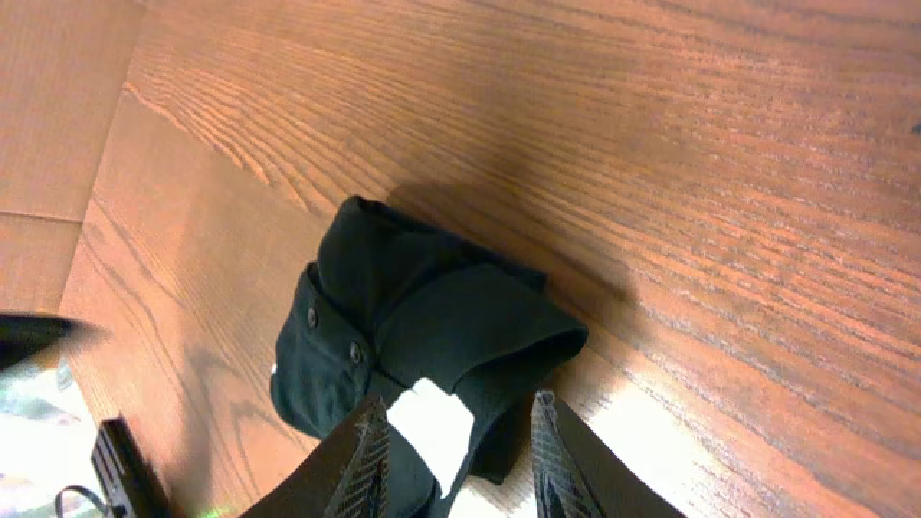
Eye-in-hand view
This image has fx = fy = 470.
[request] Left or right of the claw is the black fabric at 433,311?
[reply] left
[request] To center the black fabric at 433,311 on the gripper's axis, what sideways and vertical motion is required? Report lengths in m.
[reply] left by 0.012, down by 0.053
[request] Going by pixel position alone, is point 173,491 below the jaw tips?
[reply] yes
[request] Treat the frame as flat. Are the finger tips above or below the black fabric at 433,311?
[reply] below
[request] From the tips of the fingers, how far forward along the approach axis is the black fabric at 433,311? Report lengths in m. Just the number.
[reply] 0.133
